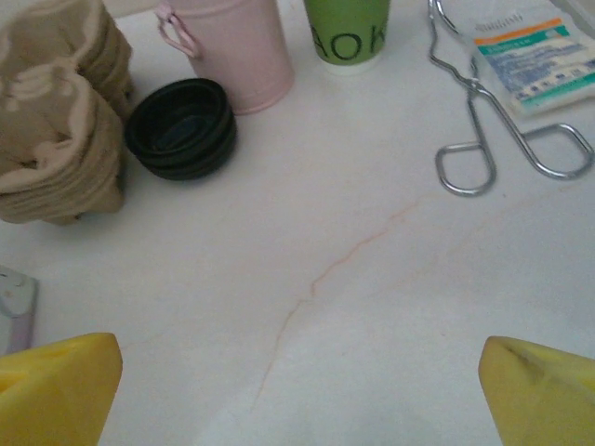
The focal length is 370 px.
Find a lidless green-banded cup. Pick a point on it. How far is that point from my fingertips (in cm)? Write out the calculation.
Where the fingertips would meet: at (300, 353), depth ≈ 9.4 cm
Lidless green-banded cup: at (348, 28), depth ≈ 30.0 cm
Ahead = object depth − fingertip depth = 30.0 − 9.4 = 20.6 cm
Right of the fingertips ≈ 4.2 cm
Down from the fingertips ≈ -19.5 cm
Total distance = √(ahead² + right² + down²) = √(20.6² + 4.2² + (-19.5)²) = 28.7 cm
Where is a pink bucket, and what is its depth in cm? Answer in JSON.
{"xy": [232, 39], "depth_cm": 28.1}
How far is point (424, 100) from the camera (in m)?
0.314
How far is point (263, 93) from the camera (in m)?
0.330
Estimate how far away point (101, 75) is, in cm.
30.9
